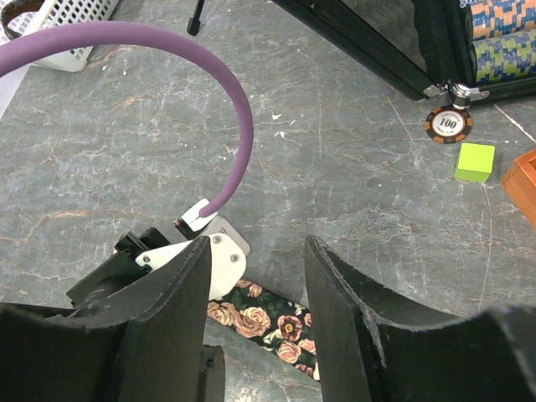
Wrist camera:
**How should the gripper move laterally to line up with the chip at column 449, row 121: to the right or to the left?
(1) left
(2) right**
(2)

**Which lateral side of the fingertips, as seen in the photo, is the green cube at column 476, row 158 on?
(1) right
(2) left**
(1)

